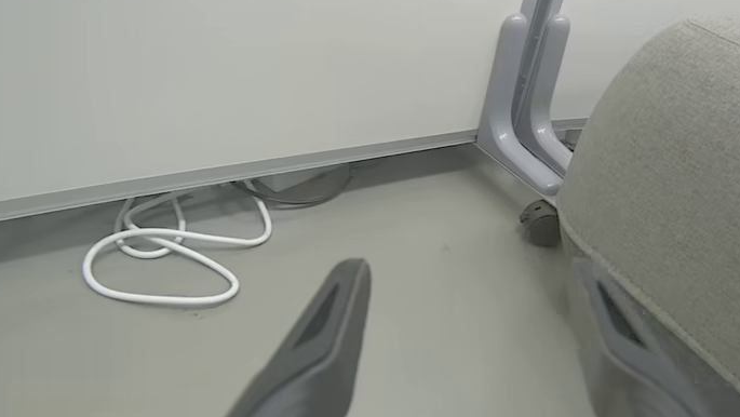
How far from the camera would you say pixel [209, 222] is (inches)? About 25.6 inches
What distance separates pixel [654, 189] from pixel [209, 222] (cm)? About 48.2 centimetres
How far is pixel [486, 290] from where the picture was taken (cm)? About 59.2 centimetres
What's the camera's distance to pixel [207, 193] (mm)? About 690 millimetres
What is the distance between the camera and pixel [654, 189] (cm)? About 39.1 centimetres
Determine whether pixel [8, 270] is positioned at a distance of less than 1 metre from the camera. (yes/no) Yes
